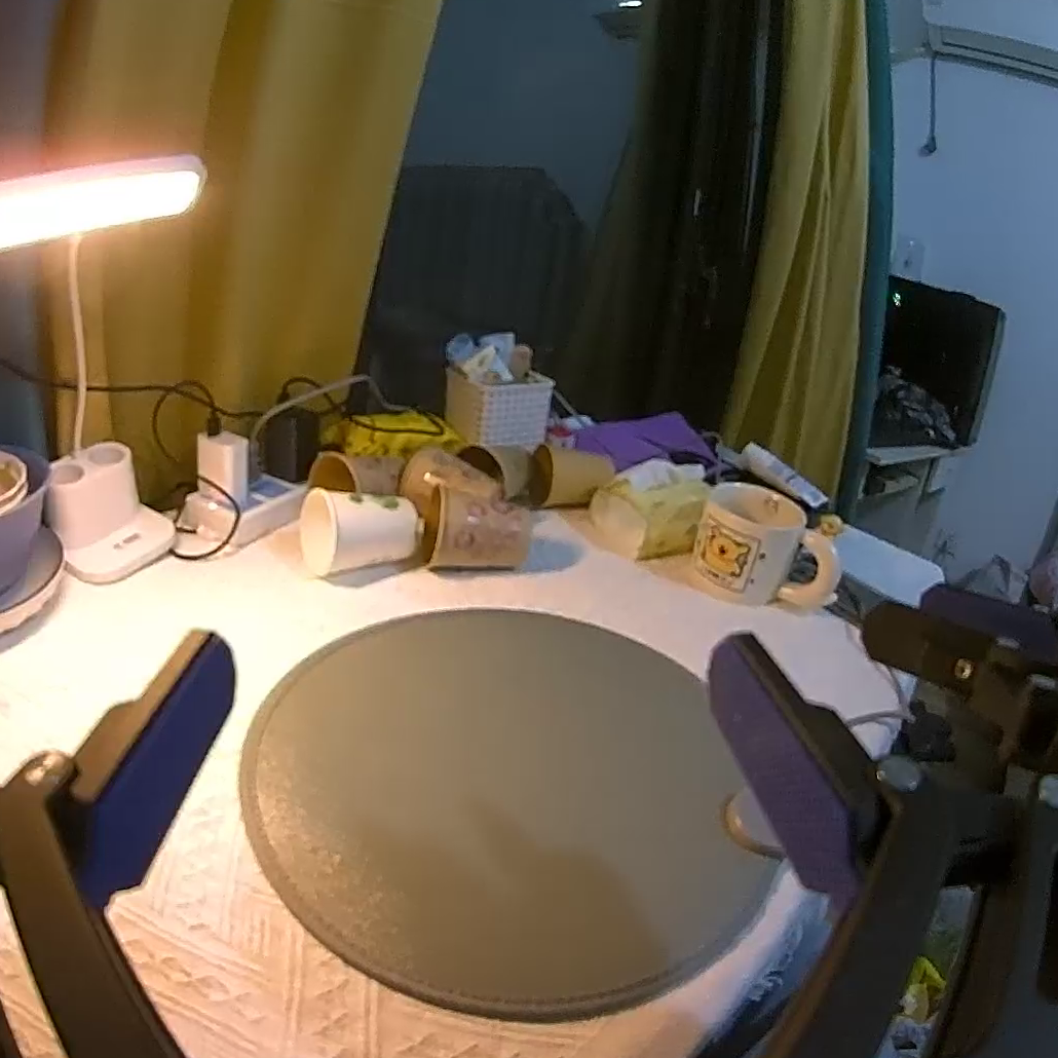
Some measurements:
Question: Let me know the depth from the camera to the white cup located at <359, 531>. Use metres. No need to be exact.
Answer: 0.49 metres.

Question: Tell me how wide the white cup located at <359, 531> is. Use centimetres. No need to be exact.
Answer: 6 centimetres.

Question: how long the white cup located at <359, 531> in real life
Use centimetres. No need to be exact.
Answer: 11 centimetres.

